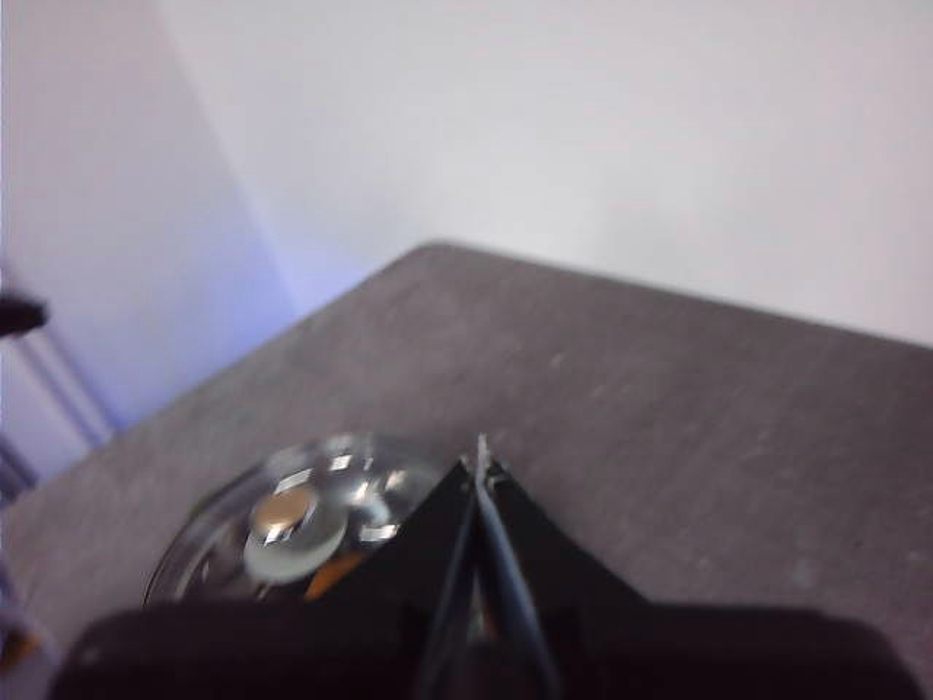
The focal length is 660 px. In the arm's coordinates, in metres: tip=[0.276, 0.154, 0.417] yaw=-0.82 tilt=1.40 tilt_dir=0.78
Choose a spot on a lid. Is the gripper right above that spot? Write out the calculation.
Lid: pixel (299, 527)
Going straight down, the gripper lands: below the image
Offset right in the image ≈ -0.145 m
Offset up in the image ≈ 0.199 m
Image right, in the arm's axes = (cos(yaw), sin(yaw)) = (cos(-0.82), sin(-0.82)) = (0.682, -0.731)
Image up, in the arm's axes = (-sin(yaw), cos(yaw)) = (0.731, 0.682)
Move = offset right × image right + offset up × image up = -0.145 × (0.682, -0.731) + 0.199 × (0.731, 0.682) = (0.047, 0.242) m
Target = tip + move = (0.276, 0.154) + (0.047, 0.242) = (0.323, 0.396) m
Distance to move = √(0.047² + 0.242²) = 0.247 m
Lined up (within 0.02 m)? 0.247 ≥ 0.02, so no
